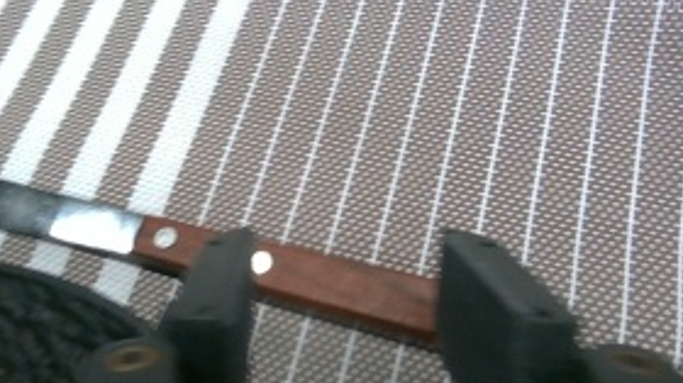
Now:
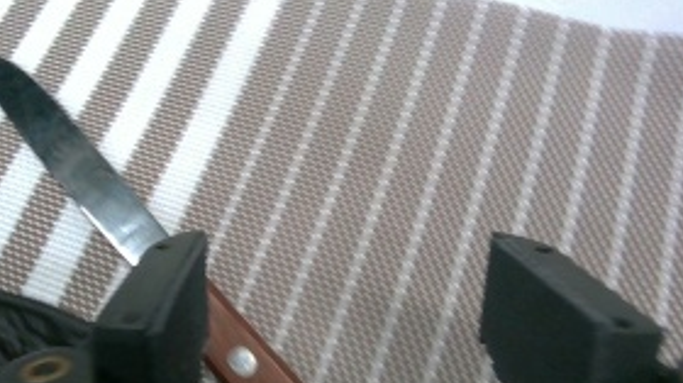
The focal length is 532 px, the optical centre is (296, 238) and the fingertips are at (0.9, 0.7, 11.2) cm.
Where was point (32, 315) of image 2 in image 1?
[35, 285]
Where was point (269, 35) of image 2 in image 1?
[242, 23]
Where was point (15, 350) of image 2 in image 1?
[18, 316]
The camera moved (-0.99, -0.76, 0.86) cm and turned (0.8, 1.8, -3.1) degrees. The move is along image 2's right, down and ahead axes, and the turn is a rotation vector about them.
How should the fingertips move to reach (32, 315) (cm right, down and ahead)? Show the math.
Same point in image 1: (35, 285)
Lens distortion: small
With the camera's turn undone = (35, 285) rotated by (-0.8, -1.8, 3.1) degrees = (11, 278)
Parallax in y = 278 - 315 = -37 px
Pixels from centre = 278 - 238 = 40 px
Depth = (focal length * move down - pixels from centre * move ahead) / parallax = (532 * (-0.76) - 40 * 0.86) / (-37) = (-404.32 - 34.4) / (-37) = -438.72 / (-37) = 11.9 cm
Right of the camera = (x - centre x) * depth / focal length = (32 - 296) * 11.9 / 532 = -5.9 cm
Down from the camera = (y - centre y) * depth / focal length = (315 - 238) * 11.9 / 532 = 1.7 cm
Offset = (right, down, depth) - fingertips = (-5.9, 1.7, 11.9) - (0.9, 0.7, 11.2) = (-6.8, 1.0, 0.7) cm
Is that point where the fingertips would close? no
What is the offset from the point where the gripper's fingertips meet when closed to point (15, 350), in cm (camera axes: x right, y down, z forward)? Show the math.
Same point in image 1: (18, 316)
Lens distortion: small
With the camera's turn undone = (18, 316) rotated by (-0.8, -1.8, 3.1) degrees = (-8, 309)
Parallax in y = 309 - 350 = -41 px
Pixels from centre = 309 - 238 = 71 px
Depth = (focal length * move down - pixels from centre * move ahead) / parallax = (532 * (-0.76) - 71 * 0.86) / (-41) = (-404.32 - 61.06) / (-41) = -465.38 / (-41) = 11.4 cm
Right of the camera = (x - centre x) * depth / focal length = (15 - 296) * 11.4 / 532 = -6.0 cm
Down from the camera = (y - centre y) * depth / focal length = (350 - 238) * 11.4 / 532 = 2.4 cm
Offset = (right, down, depth) - fingertips = (-6.0, 2.4, 11.4) - (0.9, 0.7, 11.2) = (-6.9, 1.7, 0.2) cm
Is that point where the fingertips would close? no
